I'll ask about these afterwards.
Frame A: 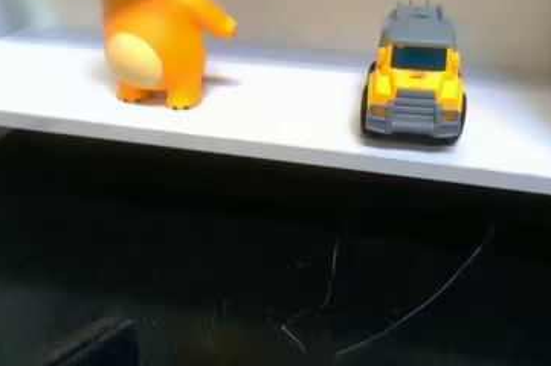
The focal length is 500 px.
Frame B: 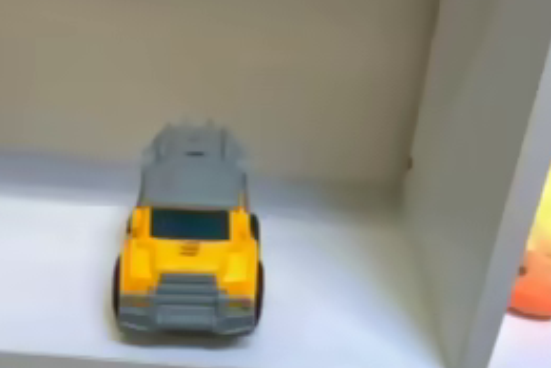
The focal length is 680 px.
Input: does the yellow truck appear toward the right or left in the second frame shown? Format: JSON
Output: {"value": "left"}
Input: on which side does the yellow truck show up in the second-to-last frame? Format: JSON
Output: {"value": "right"}
